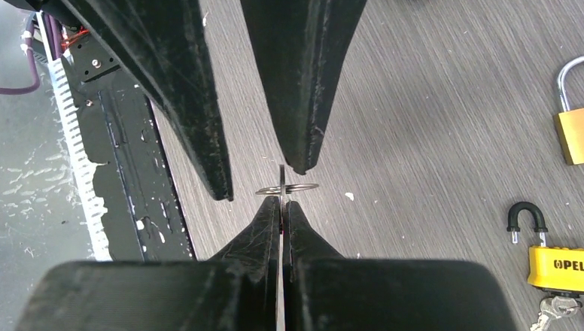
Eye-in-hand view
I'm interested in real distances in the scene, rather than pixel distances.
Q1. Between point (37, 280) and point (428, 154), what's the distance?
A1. 50.7cm

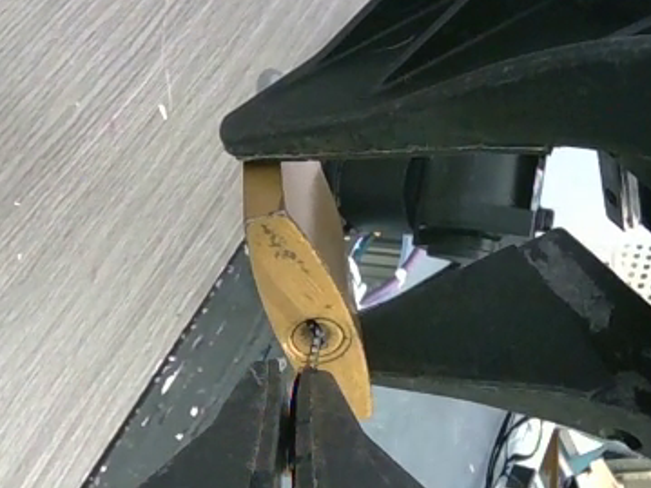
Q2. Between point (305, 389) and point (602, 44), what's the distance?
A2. 6.9cm

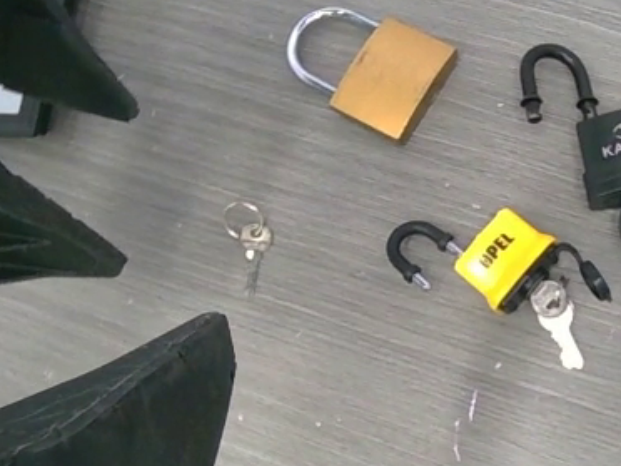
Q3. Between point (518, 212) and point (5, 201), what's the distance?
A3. 25.2cm

